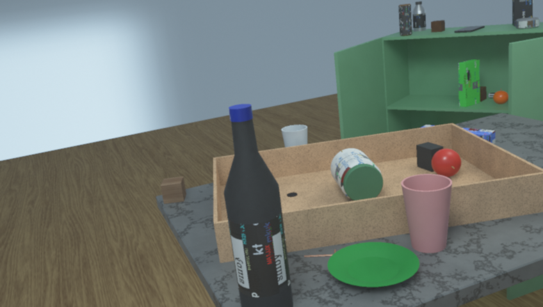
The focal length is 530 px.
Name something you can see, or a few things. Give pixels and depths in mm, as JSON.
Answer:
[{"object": "plate", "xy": [373, 264], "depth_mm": 856}, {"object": "cup", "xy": [427, 210], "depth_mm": 848}, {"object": "block", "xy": [173, 190], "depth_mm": 1232}]

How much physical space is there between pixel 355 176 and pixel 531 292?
1.38 metres

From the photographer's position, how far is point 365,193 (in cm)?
108.6

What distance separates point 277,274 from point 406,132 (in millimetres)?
705

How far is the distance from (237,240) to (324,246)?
26.6 centimetres

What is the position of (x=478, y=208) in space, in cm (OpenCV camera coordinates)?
(37.0, 9.8, 95.5)

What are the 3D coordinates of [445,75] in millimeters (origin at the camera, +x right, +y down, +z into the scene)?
(832, -371, 2549)

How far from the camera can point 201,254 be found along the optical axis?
97.0 cm

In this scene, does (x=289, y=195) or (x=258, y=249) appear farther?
(x=289, y=195)

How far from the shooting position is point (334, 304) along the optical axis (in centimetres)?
76.8

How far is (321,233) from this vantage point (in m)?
0.94

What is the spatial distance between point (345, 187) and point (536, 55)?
3.627 feet

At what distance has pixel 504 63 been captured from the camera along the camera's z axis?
2.38 m

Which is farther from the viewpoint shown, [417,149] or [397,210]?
[417,149]

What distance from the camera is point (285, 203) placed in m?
1.15

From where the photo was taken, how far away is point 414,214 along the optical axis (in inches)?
33.96

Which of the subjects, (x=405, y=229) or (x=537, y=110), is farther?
(x=537, y=110)

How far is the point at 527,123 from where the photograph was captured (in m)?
1.51
